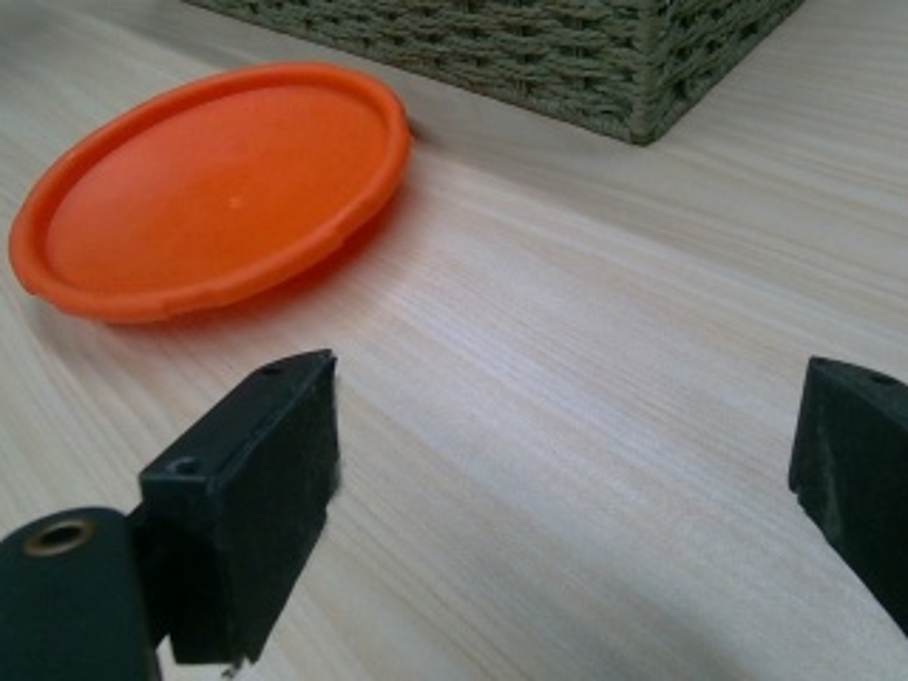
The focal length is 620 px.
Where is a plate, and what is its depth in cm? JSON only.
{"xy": [208, 185], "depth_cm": 25.2}
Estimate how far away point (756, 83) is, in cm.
25.4
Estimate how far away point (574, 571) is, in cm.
14.2
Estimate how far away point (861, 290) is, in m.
0.181
